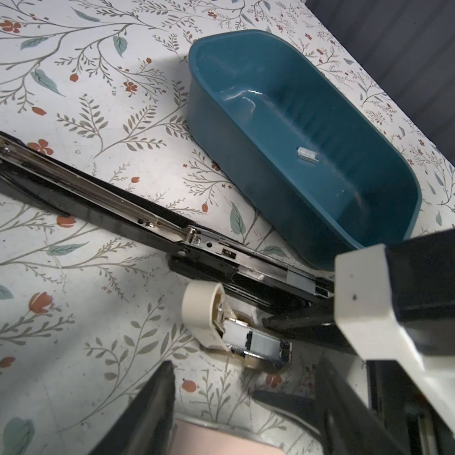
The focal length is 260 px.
Prompt: fingertips to the floral table covering under 0.08 m? Return a boolean.
Response: False

Prompt: What is the current distance between the fingertips and the blue tub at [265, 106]? Round it.
Response: ~0.31 m.

